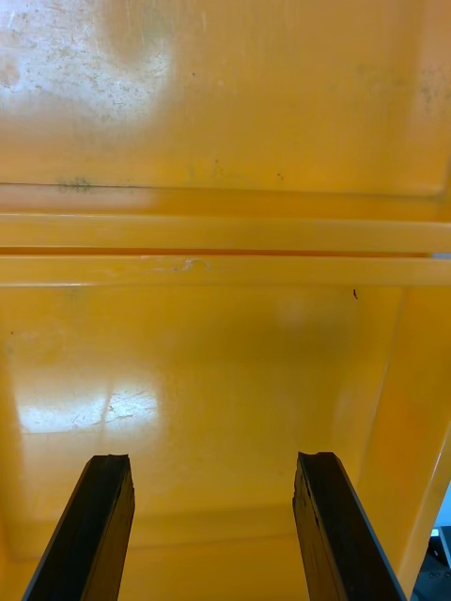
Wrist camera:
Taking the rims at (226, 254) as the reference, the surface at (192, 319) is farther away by 0.08 metres.
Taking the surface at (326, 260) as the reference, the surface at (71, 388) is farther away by 0.08 metres.
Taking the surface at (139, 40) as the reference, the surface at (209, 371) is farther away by 0.08 metres.
